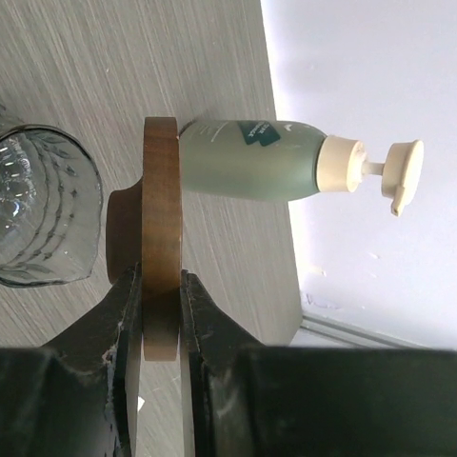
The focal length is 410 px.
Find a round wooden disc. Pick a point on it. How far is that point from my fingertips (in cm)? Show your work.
Where the fingertips would meet: at (160, 276), depth ≈ 14.9 cm
Round wooden disc: at (162, 213), depth ≈ 12.9 cm
Ahead = object depth - fingertip depth = 12.9 - 14.9 = -2.0 cm
Right of the fingertips ≈ 0.1 cm
Down from the fingertips ≈ -2.2 cm
Distance = sqrt(ahead^2 + right^2 + down^2) = sqrt((-2.0)^2 + 0.1^2 + (-2.2)^2) = 3.0 cm
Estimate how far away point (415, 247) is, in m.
0.596
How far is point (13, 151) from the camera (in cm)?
23.6
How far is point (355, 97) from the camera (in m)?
0.513
